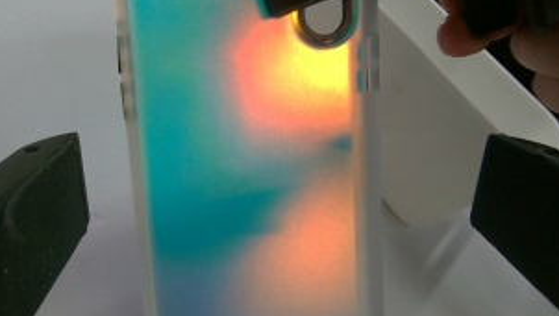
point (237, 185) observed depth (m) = 0.113
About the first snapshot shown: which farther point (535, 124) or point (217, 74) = point (535, 124)
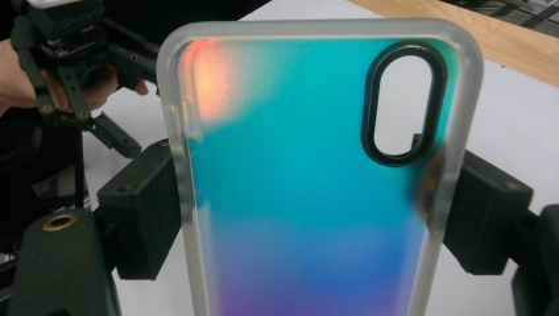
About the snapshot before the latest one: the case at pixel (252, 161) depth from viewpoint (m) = 0.114
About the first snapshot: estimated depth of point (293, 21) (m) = 0.109
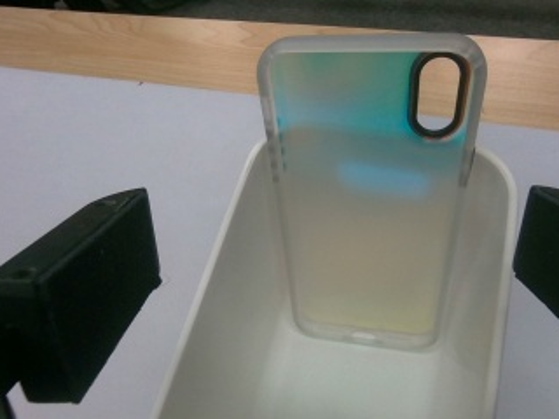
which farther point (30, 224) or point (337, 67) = point (30, 224)
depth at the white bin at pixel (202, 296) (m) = 0.129
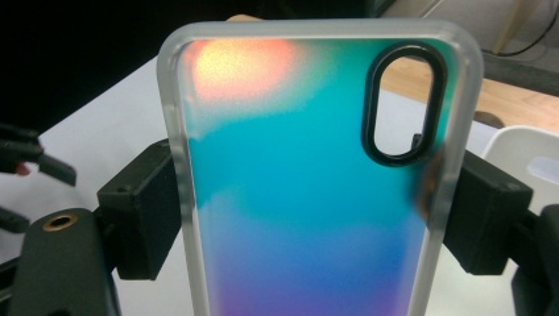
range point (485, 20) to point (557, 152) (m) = 1.743
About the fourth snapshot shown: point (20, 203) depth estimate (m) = 0.406
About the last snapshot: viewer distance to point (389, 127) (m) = 0.343
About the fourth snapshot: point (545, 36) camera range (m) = 1.368
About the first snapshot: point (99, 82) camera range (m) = 0.218
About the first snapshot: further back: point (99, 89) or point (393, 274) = point (393, 274)
